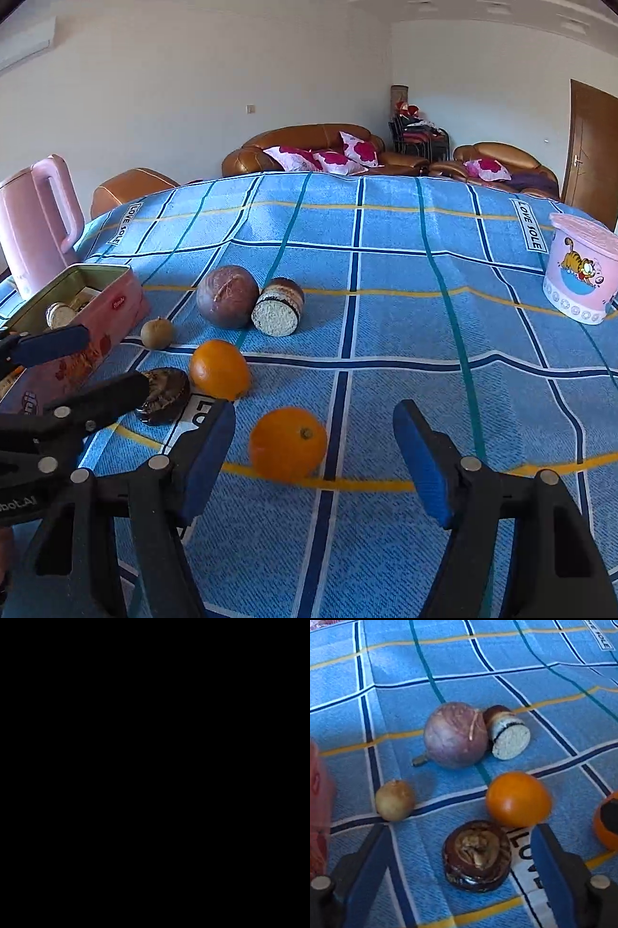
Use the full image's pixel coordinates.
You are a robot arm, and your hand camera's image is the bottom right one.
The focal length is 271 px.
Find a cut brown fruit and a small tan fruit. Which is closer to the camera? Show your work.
Cut brown fruit: at (505, 737), depth ≈ 19.4 cm
Small tan fruit: at (394, 799), depth ≈ 15.8 cm
Compare the depths: 15.8 < 19.4
Answer: small tan fruit
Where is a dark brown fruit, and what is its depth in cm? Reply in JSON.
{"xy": [477, 861], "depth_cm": 12.6}
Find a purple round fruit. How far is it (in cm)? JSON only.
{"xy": [455, 735], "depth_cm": 17.2}
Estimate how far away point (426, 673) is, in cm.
29.3
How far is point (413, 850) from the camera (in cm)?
15.2
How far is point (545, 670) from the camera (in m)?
0.323
